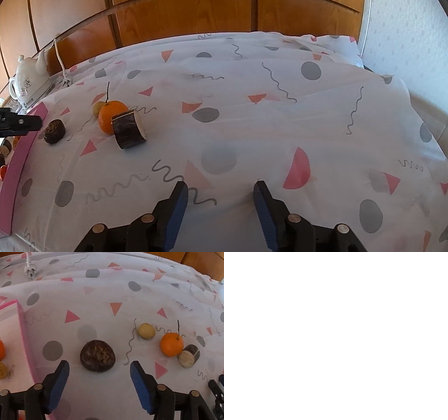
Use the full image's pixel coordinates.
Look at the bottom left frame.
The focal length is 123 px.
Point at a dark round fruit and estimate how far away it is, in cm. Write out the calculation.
Pixel: (98, 359)
Edge pixels: (80, 352), (115, 360)
Size in pixels = √((115 − 80)² + (360 − 352)²) = 36 px
Actual size ≈ 4.6 cm
Depth = focal length × actual size ÷ size in pixels = 123 × 4.6 ÷ 36 = 15.7 cm
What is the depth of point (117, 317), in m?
0.21
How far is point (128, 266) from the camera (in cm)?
30.3
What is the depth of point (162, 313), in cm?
23.3
